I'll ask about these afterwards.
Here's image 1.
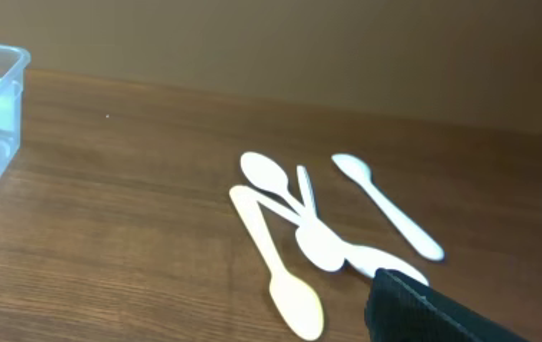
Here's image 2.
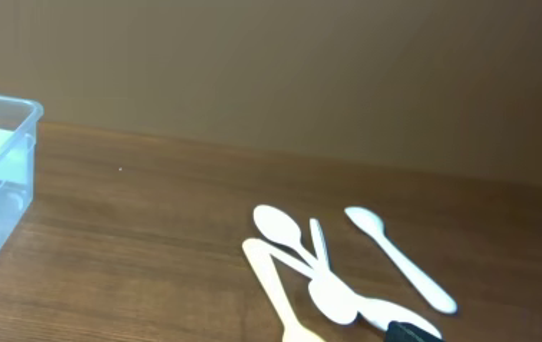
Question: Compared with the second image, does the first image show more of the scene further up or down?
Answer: down

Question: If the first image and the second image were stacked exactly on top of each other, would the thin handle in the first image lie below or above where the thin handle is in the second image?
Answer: above

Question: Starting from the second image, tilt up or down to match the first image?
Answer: down

